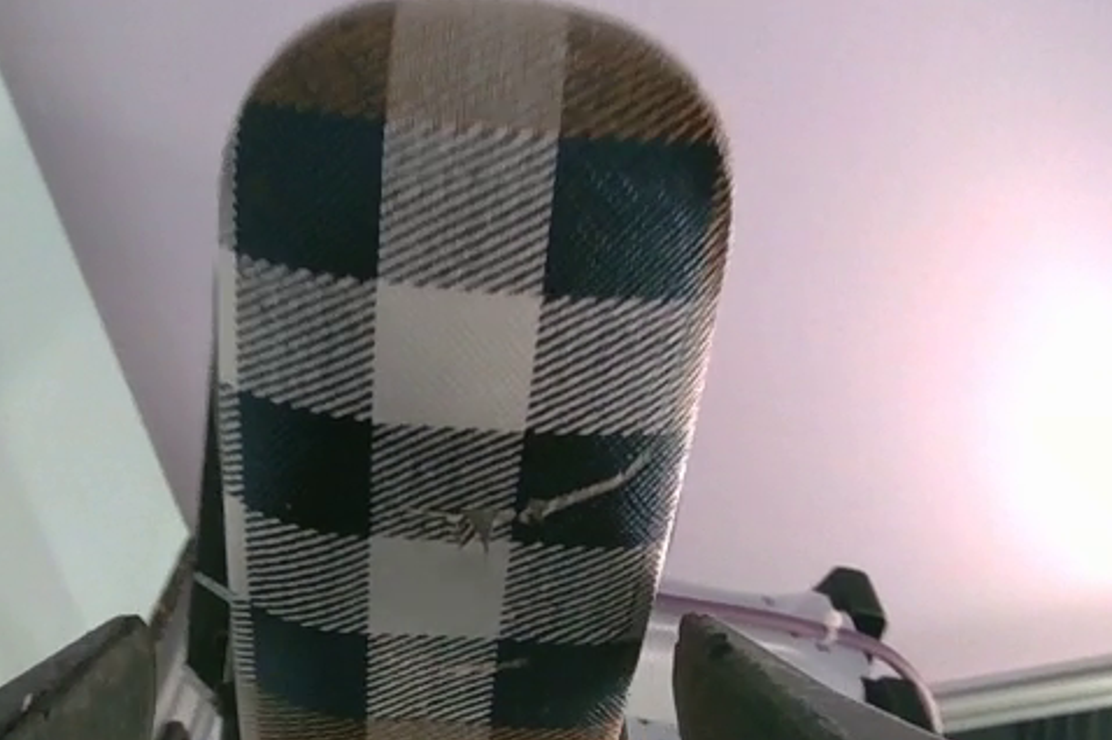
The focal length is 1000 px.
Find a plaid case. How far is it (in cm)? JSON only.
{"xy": [478, 178], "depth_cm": 10.9}
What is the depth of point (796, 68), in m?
0.65
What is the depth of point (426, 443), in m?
0.12
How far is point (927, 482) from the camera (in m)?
0.80
